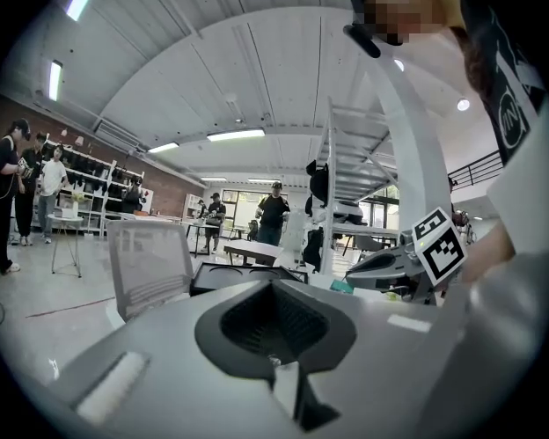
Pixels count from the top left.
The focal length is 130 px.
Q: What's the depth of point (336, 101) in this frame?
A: Approximately 1.52 metres
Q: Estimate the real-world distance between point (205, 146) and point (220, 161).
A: Approximately 0.96 metres
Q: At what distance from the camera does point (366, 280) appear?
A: Approximately 0.18 metres
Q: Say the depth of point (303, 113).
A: Approximately 1.91 metres
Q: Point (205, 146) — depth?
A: Approximately 3.22 metres
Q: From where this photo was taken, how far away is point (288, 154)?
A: Approximately 3.41 metres
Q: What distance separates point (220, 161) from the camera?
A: Approximately 4.17 metres
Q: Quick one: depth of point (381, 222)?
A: Approximately 4.63 metres
